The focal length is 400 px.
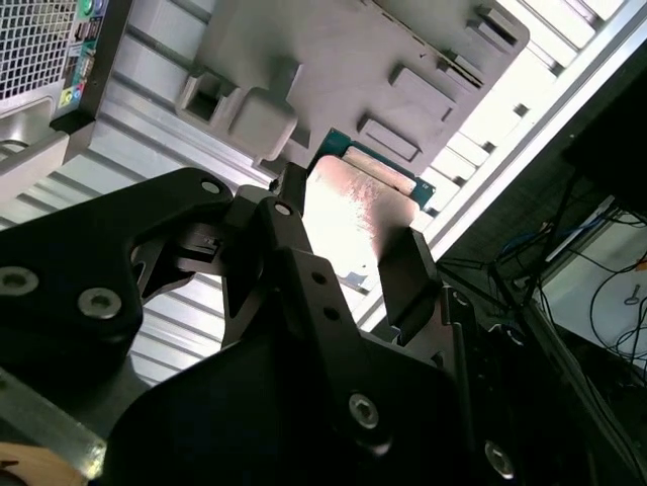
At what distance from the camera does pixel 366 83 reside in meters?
0.327

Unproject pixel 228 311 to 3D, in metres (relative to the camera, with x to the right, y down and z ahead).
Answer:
(-0.025, 0.019, 0.108)

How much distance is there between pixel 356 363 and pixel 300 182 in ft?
0.257

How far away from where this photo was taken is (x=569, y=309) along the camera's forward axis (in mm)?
1392

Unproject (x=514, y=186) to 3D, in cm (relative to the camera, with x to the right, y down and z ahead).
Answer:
(62.2, -17.2, 129.1)

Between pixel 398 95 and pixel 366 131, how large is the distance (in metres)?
0.039

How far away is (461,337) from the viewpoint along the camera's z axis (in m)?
0.098

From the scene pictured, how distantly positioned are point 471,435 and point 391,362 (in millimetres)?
21

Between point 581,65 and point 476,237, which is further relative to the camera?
point 476,237

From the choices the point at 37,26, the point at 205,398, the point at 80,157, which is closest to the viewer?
the point at 205,398

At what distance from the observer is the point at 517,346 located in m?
0.113

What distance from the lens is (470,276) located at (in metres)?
1.372

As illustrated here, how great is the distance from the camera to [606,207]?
3.437 feet

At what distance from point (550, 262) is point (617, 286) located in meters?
0.278

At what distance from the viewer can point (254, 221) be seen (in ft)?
0.364

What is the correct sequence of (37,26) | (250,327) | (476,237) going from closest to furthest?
1. (250,327)
2. (37,26)
3. (476,237)

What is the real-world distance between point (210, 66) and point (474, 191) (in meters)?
0.264

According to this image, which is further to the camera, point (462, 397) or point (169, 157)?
point (169, 157)

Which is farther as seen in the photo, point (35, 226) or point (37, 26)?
point (37, 26)

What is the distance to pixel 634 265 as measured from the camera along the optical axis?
1.284m

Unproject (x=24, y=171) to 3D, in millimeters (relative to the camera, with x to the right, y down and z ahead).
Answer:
(-196, -45, 261)

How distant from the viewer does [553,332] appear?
3.778 ft
